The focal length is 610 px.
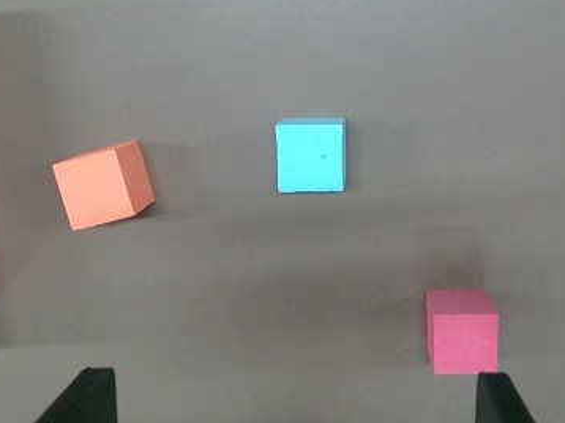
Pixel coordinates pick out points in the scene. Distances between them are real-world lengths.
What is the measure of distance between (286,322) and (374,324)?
89 mm

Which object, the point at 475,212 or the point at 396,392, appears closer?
the point at 475,212

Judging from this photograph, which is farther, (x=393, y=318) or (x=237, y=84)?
(x=393, y=318)

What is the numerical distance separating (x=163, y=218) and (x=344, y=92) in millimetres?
218

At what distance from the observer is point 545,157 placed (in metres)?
0.563

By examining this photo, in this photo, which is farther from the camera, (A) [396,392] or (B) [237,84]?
(A) [396,392]

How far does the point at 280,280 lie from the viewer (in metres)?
0.623

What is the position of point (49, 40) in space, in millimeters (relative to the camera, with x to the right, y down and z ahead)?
(-221, -164, 590)

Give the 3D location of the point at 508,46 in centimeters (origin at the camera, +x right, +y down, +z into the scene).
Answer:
(21.1, -15.3, 54.2)

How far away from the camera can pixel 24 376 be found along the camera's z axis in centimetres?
68.0

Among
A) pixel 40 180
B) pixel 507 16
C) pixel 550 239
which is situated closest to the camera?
pixel 507 16

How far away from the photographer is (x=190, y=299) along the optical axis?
63.9 centimetres

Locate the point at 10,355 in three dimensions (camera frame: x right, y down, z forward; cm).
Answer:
(-28.0, 14.8, 67.6)

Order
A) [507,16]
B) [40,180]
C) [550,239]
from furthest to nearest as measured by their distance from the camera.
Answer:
[40,180]
[550,239]
[507,16]

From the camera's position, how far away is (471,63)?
0.550 metres

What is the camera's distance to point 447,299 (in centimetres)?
58.6

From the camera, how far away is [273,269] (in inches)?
24.44

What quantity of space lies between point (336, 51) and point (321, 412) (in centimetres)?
36.9

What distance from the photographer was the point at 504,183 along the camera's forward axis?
22.58 inches

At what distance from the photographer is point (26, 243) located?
0.644m

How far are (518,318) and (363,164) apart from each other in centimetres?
21.9

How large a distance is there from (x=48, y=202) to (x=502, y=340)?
474 mm

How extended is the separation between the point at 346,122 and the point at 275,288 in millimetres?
181
